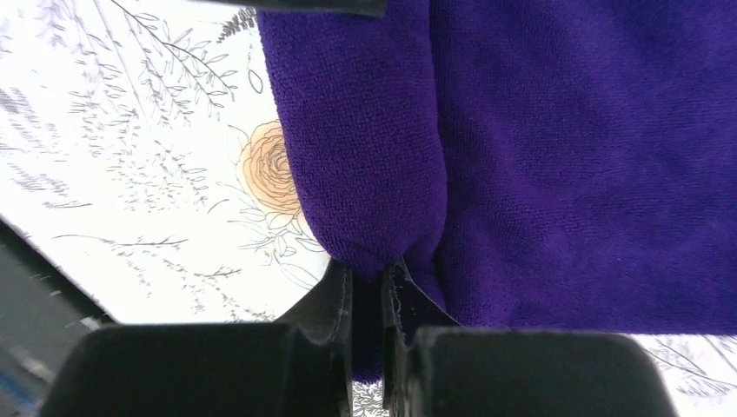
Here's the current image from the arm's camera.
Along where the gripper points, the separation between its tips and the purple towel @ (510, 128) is 3.2 cm.
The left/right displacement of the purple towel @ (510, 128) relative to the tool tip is 5.2 cm right.
